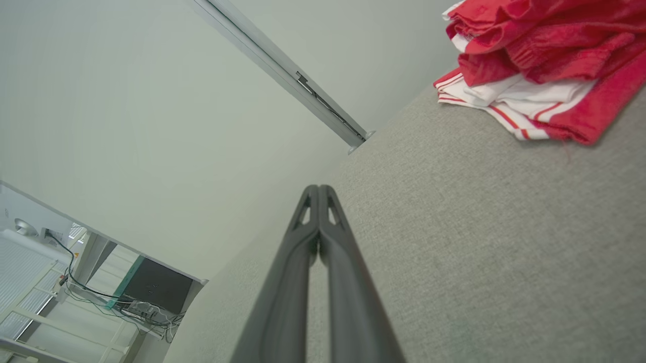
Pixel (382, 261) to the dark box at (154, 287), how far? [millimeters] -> I'd say 2447 mm.
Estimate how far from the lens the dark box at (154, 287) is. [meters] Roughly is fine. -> Estimated at 2.00 m.
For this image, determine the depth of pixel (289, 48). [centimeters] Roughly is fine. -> 61 cm, roughly.
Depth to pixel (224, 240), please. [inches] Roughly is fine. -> Estimated at 40 in.
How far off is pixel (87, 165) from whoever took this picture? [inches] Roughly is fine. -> Its depth is about 33 in.
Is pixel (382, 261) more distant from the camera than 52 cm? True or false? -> False.
